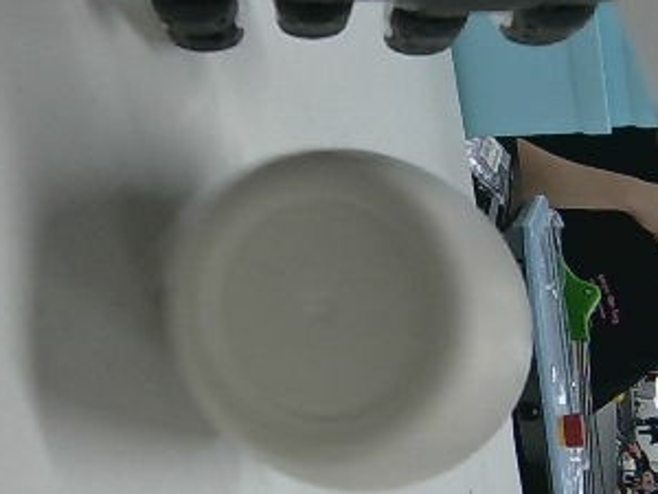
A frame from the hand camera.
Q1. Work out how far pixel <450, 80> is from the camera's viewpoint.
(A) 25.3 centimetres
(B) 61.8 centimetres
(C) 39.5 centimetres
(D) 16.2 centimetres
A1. (B)

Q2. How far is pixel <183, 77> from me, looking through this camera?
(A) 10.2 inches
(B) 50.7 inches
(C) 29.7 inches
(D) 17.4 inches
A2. (A)

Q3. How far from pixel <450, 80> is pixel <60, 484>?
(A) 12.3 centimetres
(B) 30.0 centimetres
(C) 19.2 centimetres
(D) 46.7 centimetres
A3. (D)

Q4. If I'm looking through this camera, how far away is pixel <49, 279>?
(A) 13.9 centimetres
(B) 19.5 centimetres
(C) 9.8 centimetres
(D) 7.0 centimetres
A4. (B)

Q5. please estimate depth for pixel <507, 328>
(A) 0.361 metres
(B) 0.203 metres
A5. (B)

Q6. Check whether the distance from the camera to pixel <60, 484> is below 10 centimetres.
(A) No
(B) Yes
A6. (A)

